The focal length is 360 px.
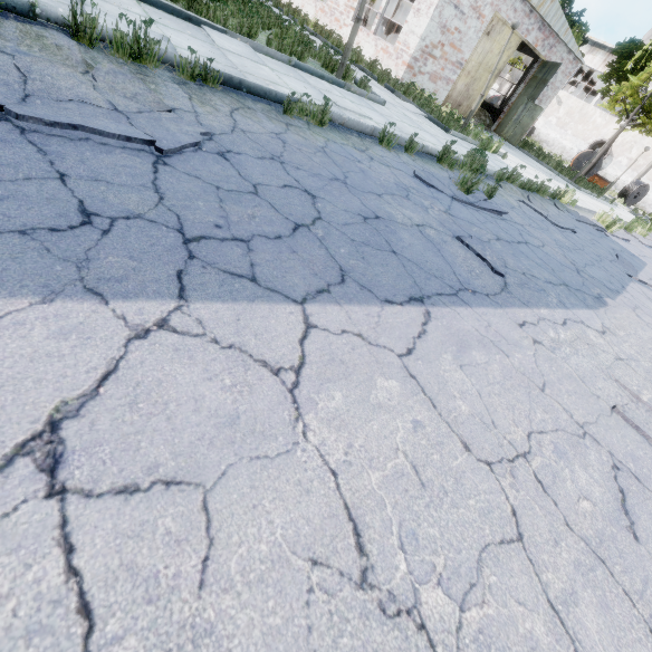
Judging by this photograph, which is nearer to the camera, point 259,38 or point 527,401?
point 527,401

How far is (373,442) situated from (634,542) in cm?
157

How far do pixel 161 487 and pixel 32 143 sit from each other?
2.18 metres

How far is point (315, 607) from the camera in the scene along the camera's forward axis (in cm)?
108

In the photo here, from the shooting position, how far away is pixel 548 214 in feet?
28.2

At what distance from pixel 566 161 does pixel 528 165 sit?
2781 centimetres

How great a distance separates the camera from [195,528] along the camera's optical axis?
3.60ft

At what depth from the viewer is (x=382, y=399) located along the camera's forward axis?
6.01 ft

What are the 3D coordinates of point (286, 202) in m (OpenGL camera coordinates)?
(-0.33, 1.02, -2.96)

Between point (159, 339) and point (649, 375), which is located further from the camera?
point (649, 375)

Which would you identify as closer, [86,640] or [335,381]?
[86,640]

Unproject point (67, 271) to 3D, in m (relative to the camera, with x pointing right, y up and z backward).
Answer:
(-1.13, 0.23, -1.56)

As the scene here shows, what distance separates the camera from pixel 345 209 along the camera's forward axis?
134 inches

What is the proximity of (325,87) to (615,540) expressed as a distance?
868 cm

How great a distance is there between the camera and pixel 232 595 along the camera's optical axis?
40.2 inches

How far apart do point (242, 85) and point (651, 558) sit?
19.2 feet

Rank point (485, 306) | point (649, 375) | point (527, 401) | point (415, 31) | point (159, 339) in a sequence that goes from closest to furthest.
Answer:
point (159, 339) < point (527, 401) < point (485, 306) < point (649, 375) < point (415, 31)

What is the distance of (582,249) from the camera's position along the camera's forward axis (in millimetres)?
7274

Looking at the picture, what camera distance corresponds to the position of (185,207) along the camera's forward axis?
7.51ft

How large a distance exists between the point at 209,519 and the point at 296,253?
5.71 feet

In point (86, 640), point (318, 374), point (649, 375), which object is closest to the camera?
point (86, 640)

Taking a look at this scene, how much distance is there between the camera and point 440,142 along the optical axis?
9.38 metres

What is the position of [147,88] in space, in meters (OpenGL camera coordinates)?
(-1.61, 2.14, -3.23)
